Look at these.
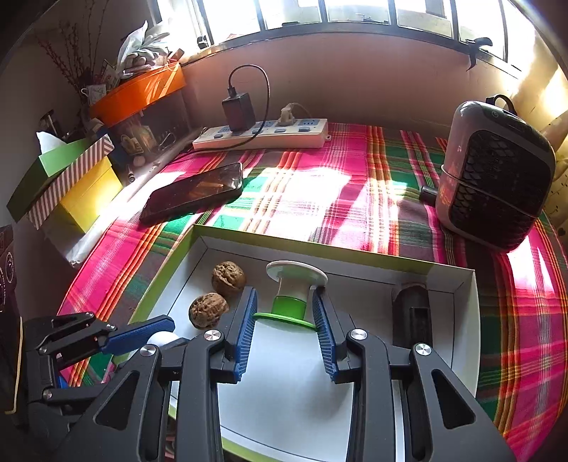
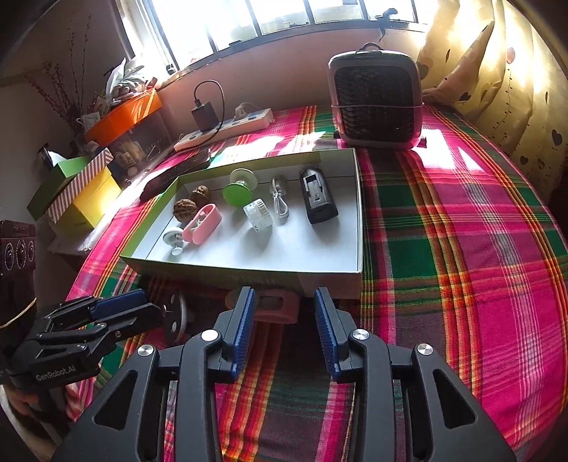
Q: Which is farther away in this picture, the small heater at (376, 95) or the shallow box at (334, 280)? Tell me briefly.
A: the small heater
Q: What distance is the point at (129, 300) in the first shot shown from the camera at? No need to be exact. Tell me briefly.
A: Somewhere near 19 cm.
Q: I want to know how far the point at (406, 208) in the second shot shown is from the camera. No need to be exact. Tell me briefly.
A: Close to 18 cm.
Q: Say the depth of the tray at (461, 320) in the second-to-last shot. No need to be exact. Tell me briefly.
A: It's about 11 cm away.
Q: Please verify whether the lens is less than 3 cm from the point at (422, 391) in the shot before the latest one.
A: No
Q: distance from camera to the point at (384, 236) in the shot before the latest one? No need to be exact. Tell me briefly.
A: That's 19 cm.
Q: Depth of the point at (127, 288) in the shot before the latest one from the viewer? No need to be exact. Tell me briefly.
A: It's about 20 cm away.
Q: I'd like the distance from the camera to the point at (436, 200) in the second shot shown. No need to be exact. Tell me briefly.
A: Maybe 18 cm.
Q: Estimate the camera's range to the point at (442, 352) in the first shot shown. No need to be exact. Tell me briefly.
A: Roughly 11 cm.
